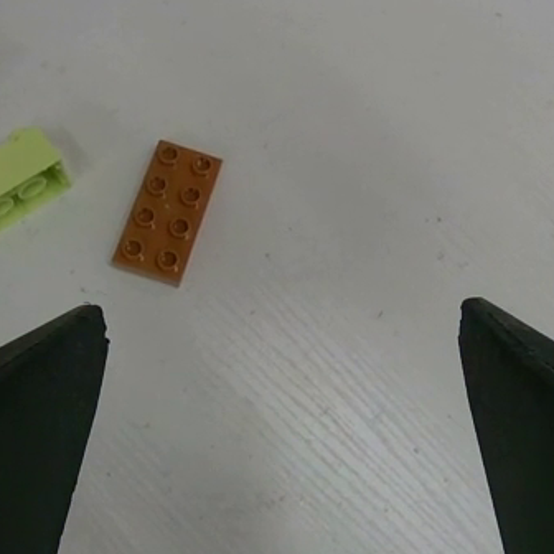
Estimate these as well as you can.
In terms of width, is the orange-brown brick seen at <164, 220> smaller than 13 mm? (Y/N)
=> N
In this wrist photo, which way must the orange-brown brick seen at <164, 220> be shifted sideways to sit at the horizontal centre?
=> right
